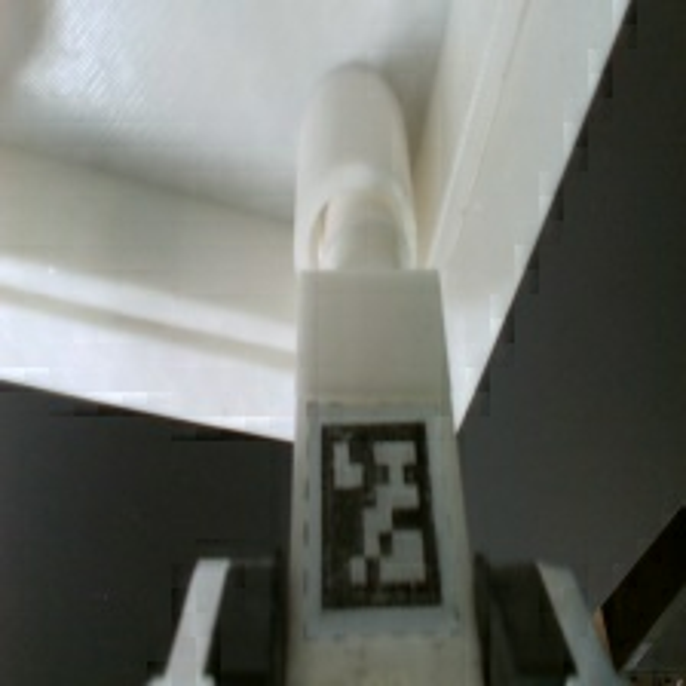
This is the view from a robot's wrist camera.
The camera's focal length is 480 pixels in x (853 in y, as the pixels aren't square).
Input: Compute the depth of the spot at <512, 234> in camera coordinates.
Output: 5.1 in
Input: The leg — depth? Don't guess: give 'absent' if it isn't shown.
Output: 5.1 in
Input: Does the spot at <393, 408> sit beyond the 2 in mark from the camera?
Output: Yes
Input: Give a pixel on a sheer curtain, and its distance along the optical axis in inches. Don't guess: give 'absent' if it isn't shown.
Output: absent
